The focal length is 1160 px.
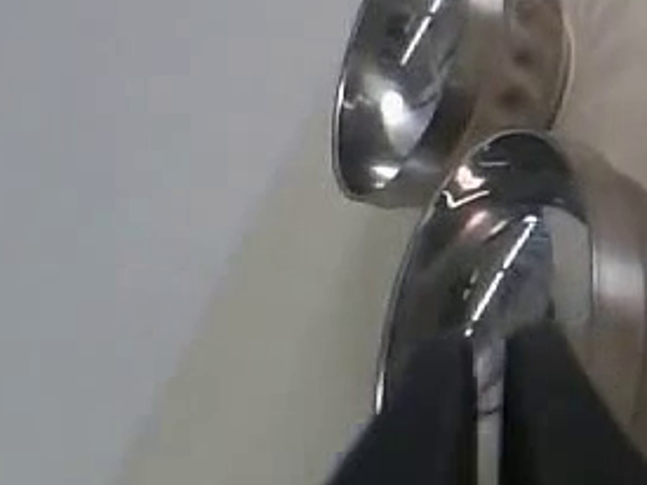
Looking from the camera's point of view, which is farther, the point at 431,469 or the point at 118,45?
the point at 118,45

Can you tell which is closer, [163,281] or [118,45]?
[118,45]

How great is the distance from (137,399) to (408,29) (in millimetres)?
576

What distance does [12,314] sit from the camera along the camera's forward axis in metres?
0.93

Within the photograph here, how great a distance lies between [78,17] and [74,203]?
6.23 inches

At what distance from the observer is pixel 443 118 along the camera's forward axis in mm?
435

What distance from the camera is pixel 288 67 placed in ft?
2.60

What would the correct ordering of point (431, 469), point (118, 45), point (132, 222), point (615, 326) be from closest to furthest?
1. point (431, 469)
2. point (615, 326)
3. point (118, 45)
4. point (132, 222)

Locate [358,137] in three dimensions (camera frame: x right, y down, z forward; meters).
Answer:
(0.015, -0.046, 0.519)

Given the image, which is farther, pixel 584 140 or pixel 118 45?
pixel 118 45

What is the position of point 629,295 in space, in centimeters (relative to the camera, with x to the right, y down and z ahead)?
(8.0, 1.5, 30.3)

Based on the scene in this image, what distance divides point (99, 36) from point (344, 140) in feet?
0.98

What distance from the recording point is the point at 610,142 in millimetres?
425

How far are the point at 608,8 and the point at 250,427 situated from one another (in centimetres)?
39.7

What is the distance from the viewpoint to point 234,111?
81.5 cm

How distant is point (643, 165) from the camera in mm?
399

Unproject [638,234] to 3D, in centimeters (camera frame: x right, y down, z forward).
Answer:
(8.7, -0.2, 31.4)

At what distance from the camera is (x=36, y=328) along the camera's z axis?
948 millimetres

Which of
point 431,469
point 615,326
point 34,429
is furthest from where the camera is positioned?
point 34,429

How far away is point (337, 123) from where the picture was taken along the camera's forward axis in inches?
20.70

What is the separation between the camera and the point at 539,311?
1.257ft

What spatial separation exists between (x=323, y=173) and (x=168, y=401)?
0.31 metres
